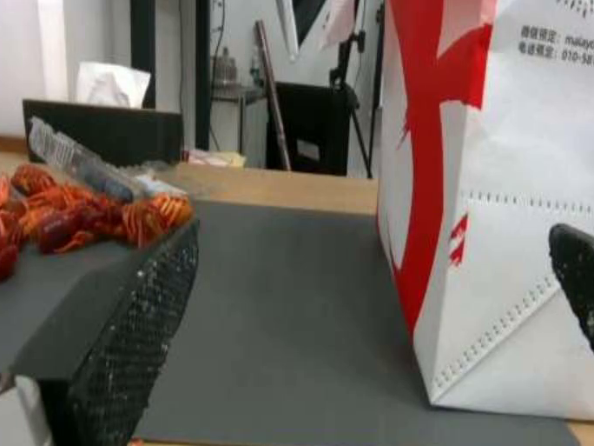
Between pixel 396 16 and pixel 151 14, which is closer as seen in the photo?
pixel 396 16

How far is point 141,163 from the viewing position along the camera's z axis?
2.491 feet

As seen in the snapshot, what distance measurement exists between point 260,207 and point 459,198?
419mm

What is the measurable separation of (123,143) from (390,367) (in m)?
0.62

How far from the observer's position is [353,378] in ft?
0.87

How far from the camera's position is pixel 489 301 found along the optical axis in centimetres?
21.6

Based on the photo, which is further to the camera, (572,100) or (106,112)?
(106,112)

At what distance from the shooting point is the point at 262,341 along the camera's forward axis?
0.30m

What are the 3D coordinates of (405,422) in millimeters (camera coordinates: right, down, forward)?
(60, 82, 227)

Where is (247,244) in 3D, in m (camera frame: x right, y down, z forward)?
(-0.054, 0.018, 0.475)

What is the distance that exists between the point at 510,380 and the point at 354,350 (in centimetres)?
10.4

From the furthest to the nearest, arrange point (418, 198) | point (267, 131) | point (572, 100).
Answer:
point (267, 131) > point (418, 198) > point (572, 100)

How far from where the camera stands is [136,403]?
0.09 m

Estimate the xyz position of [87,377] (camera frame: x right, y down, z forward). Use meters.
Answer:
(-0.036, 0.020, 0.077)

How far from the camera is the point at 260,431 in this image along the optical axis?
0.731 feet

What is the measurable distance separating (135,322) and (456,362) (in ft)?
0.61

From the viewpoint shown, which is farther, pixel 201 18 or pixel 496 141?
pixel 201 18

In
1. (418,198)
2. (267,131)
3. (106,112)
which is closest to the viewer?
(418,198)

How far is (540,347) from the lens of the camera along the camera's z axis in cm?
21.7

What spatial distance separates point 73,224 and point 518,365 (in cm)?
39.7

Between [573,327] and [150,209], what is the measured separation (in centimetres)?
39.1

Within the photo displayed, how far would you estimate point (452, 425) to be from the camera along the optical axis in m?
0.22

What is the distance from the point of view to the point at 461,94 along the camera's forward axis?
0.682 feet
